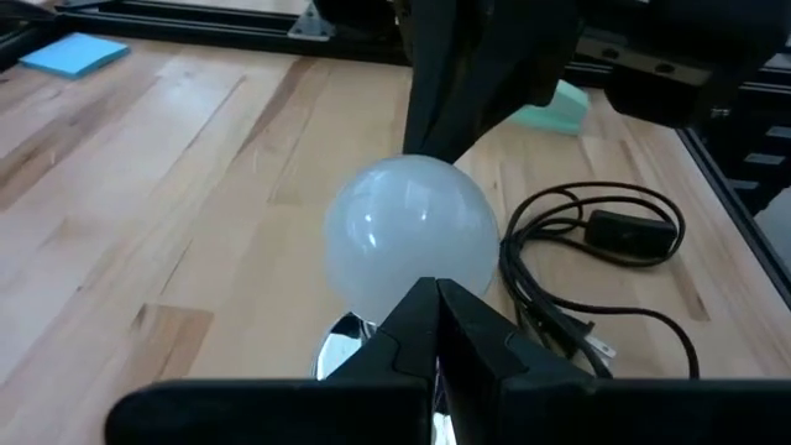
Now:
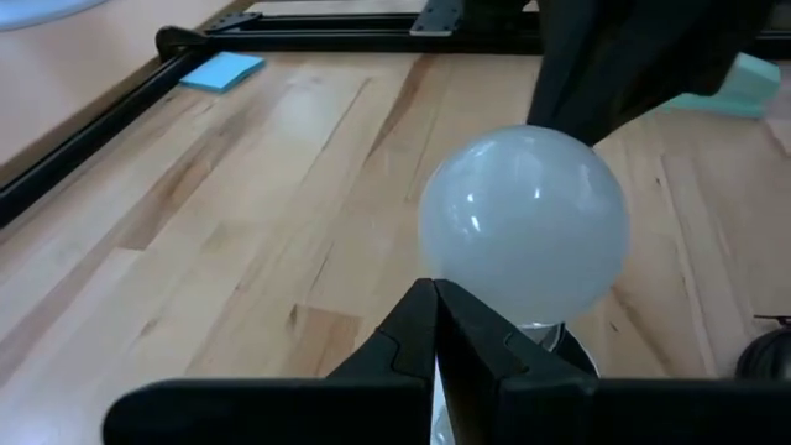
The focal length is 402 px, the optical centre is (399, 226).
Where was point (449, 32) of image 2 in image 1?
[326, 38]
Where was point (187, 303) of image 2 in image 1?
[13, 308]
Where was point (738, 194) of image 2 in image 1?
[553, 198]
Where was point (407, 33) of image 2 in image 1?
[285, 35]
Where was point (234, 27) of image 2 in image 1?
[92, 7]
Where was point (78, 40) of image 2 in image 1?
out of view
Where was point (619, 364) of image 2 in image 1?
hidden
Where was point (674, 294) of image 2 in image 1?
[494, 281]
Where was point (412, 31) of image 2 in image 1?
[290, 33]
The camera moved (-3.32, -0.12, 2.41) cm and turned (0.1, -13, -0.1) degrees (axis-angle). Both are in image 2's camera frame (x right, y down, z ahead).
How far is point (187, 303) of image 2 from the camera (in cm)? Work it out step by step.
Match in image 1: (13, 308)
Lens distortion: small
Corrected for the turn = (13, 308) rotated by (-0.1, 13, 0.1) degrees = (159, 295)
Parallax in x = 159 − 187 = -28 px
Pixels from centre = 159 − 399 = -240 px
Depth = (focal length × move right − pixels from centre × move ahead) / parallax = (402 × (-3.32) − (-240) × 2.41) / (-28) = (-1334.64 − (-578.4)) / (-28) = -756.24 / (-28) = 27.0 cm
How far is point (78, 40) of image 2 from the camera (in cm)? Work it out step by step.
Match in image 1: out of view, so can't triangulate
Depth by eye ≈ 62.1 cm
